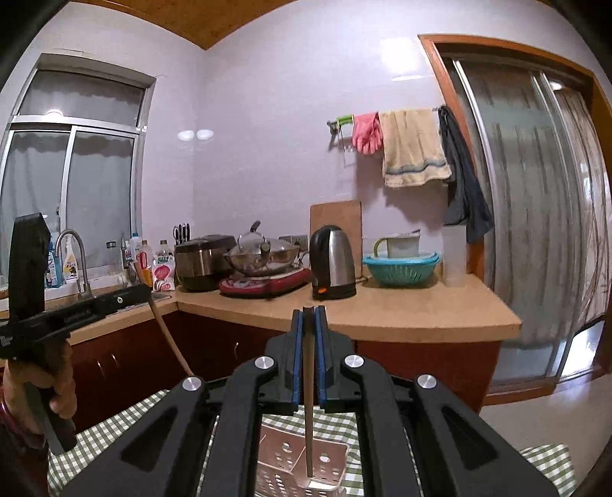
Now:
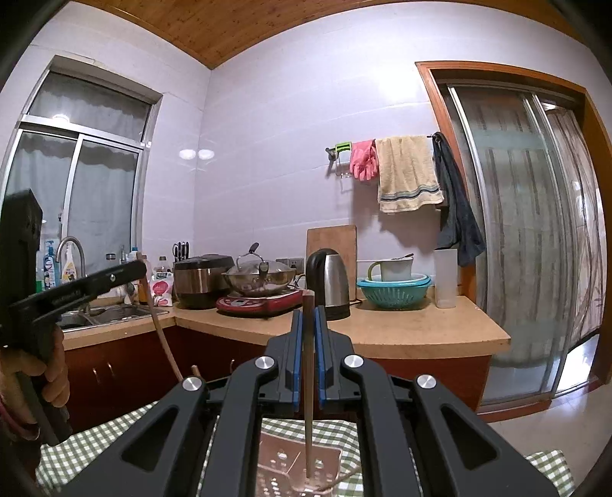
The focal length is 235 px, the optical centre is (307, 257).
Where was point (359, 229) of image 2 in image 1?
[364, 204]
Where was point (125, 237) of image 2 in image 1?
[124, 223]
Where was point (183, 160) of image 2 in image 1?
[181, 142]
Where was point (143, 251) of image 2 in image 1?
[143, 236]
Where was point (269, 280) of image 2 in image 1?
[272, 258]
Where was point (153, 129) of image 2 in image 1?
[147, 113]
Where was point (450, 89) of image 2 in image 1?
[455, 63]
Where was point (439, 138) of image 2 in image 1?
[445, 112]
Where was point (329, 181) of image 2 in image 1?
[332, 156]
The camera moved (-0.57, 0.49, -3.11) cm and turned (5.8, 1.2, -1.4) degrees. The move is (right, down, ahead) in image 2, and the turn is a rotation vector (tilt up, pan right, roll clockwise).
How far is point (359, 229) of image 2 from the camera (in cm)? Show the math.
In image 1: (364, 204)
Lens distortion: small
With the camera's turn undone = (364, 204) rotated by (-5.8, -1.2, 1.4) degrees = (359, 230)
Parallax in y = 230 − 229 = 1 px, too small to triangulate
Depth ≈ 110.6 cm
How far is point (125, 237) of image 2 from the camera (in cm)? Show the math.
In image 1: (124, 223)
Lens distortion: too large to triangulate
Depth ≈ 125.2 cm
